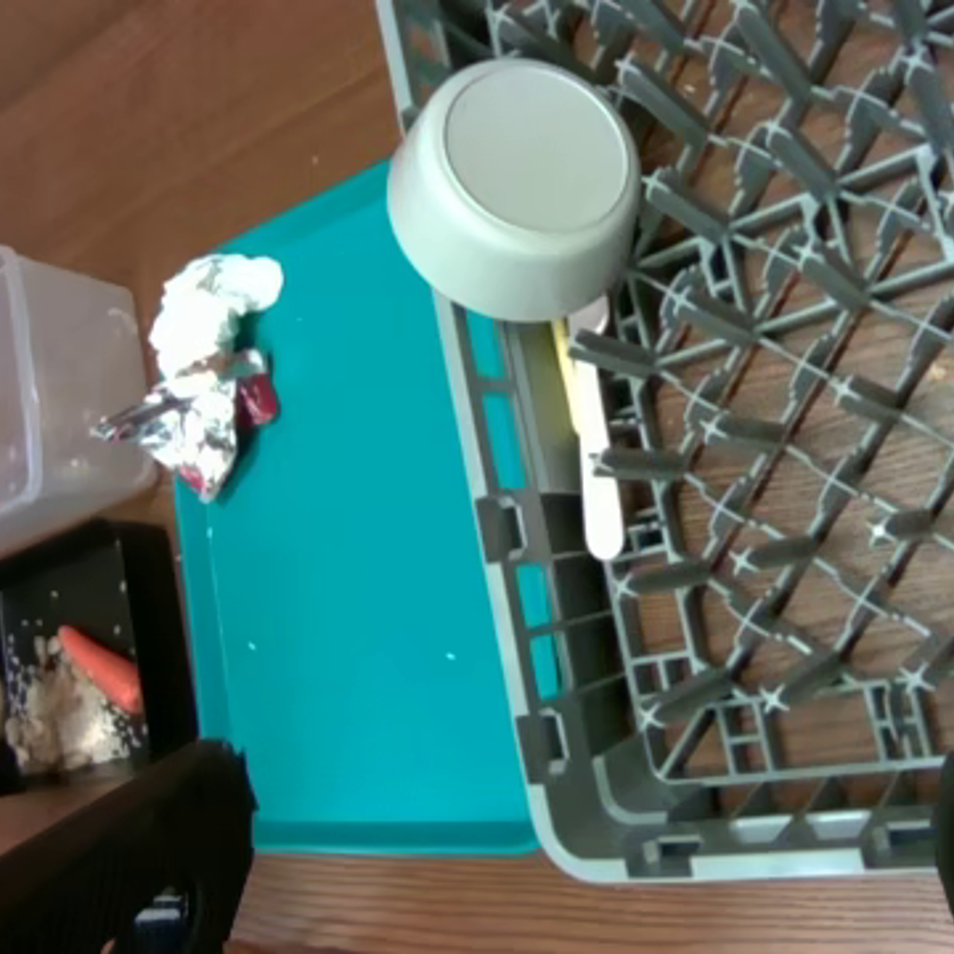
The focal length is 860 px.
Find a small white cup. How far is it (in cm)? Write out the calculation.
Position in the image: (512, 186)
Edges: (461, 304), (575, 76)
Size in the image = √((575 − 461)² + (304 − 76)²) = 255 px
True size ≈ 11.3 cm
Depth = focal length × true size ÷ size in the image = 860 × 11.3 ÷ 255 = 38.1 cm
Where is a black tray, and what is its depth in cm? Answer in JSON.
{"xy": [102, 565], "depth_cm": 68.3}
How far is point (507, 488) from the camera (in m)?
0.39
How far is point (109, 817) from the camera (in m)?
0.07
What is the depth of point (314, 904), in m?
0.56
